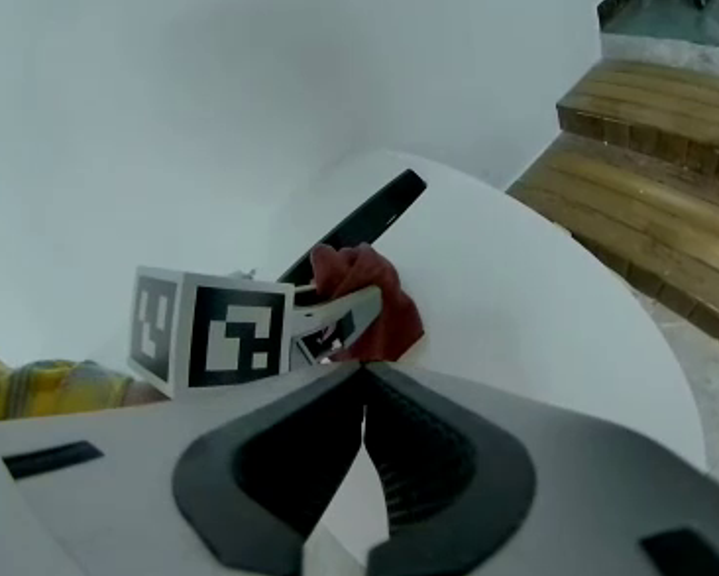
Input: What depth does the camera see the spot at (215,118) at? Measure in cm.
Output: 41.3
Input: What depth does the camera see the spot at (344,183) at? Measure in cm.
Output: 44.9
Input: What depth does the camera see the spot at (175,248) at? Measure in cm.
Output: 52.5
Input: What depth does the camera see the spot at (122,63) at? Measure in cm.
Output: 30.0
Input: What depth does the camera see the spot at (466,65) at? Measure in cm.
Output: 51.8
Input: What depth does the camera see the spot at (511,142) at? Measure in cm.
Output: 70.2
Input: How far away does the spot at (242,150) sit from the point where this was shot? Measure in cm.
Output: 46.4
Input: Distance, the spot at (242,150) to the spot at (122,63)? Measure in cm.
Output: 24.8
